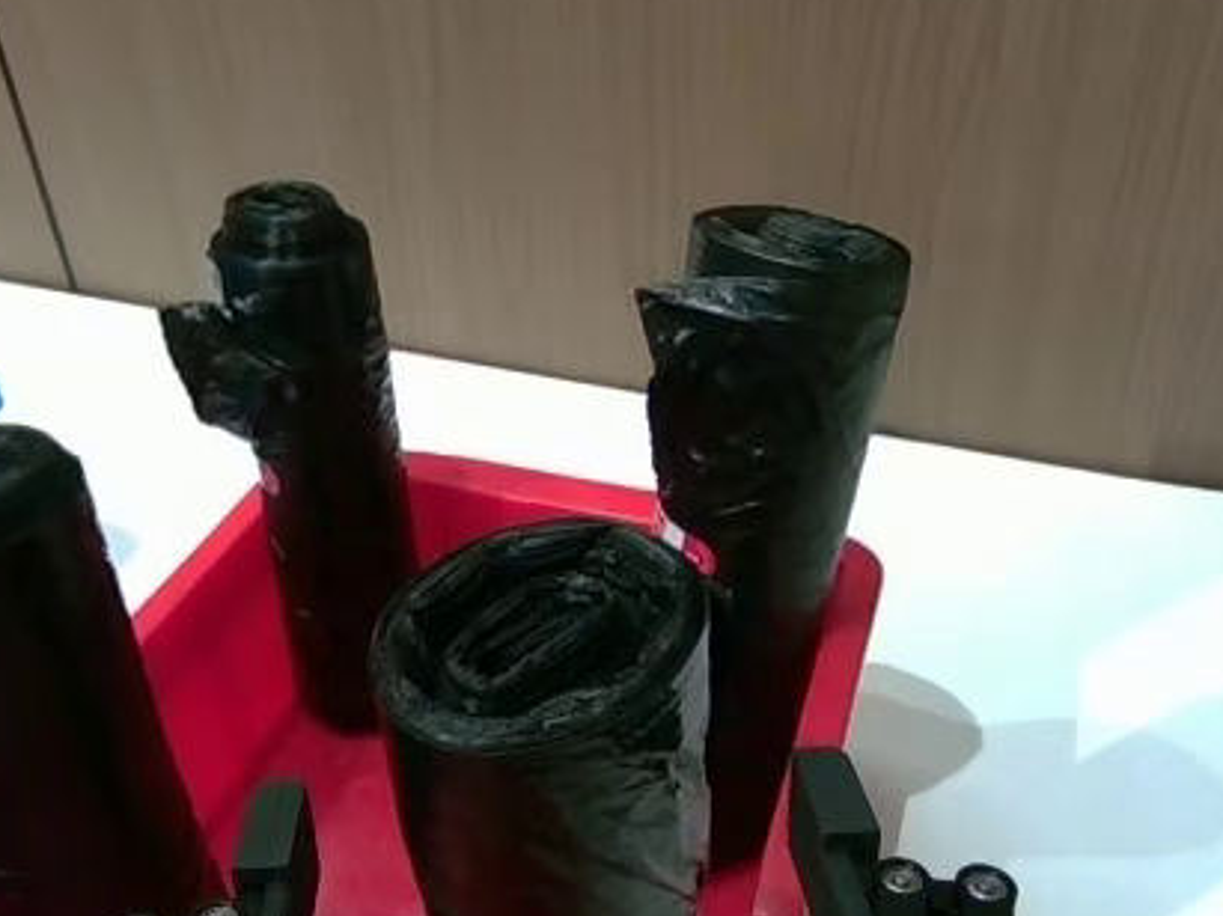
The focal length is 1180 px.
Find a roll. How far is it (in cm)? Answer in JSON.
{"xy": [540, 667], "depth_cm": 15.0}
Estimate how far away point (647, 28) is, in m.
0.422
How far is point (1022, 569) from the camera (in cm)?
40.1
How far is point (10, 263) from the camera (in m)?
0.636
